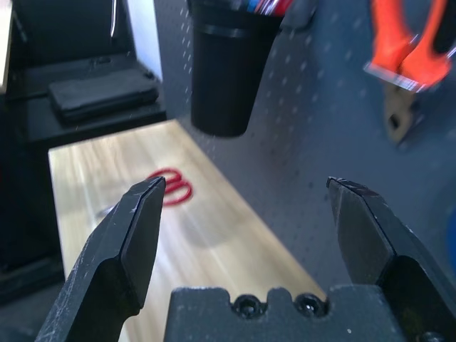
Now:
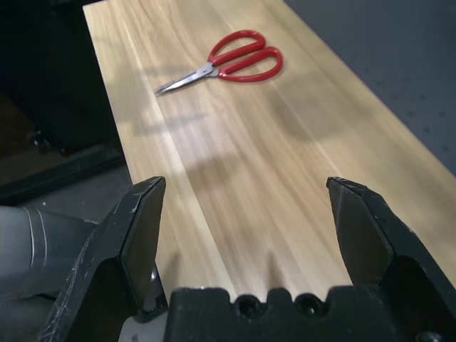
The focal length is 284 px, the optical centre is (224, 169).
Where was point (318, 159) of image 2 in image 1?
[210, 261]
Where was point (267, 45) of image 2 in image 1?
[183, 178]
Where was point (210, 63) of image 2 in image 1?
hidden
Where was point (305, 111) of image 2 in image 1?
[205, 226]
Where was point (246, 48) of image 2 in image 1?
[169, 179]
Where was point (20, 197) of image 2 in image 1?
out of view
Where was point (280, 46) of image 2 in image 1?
[192, 179]
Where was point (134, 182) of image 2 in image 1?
hidden
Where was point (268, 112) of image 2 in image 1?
[179, 227]
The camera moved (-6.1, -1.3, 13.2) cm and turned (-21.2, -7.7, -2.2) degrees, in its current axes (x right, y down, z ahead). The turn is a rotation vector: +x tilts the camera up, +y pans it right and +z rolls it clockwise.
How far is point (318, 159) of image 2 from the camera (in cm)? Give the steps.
Same point in image 1: (210, 261)
Lens distortion: small
Without the rotation = (210, 261) rotated by (21.2, 7.7, 2.2) degrees = (247, 153)
Shift in x = 247 − 318 = -71 px
Pixels from centre = 247 − 224 = 23 px
Depth = (focal length × move right − pixels from centre × move ahead) ÷ shift = (284 × (-6.1) − 23 × 13.2) ÷ (-71) = (-1732.4 − 303.6) ÷ (-71) = -2036 ÷ (-71) = 28.7 cm
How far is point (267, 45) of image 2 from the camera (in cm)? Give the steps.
Same point in image 1: (183, 178)
Lens distortion: small
Without the rotation = (183, 178) rotated by (21.2, 7.7, 2.2) degrees = (222, 68)
Shift in x = 222 − 267 = -45 px
Pixels from centre = 222 − 224 = -2 px
Depth = (focal length × move right − pixels from centre × move ahead) ÷ shift = (284 × (-6.1) − (-2) × 13.2) ÷ (-45) = (-1732.4 − (-26.4)) ÷ (-45) = -1706 ÷ (-45) = 37.9 cm
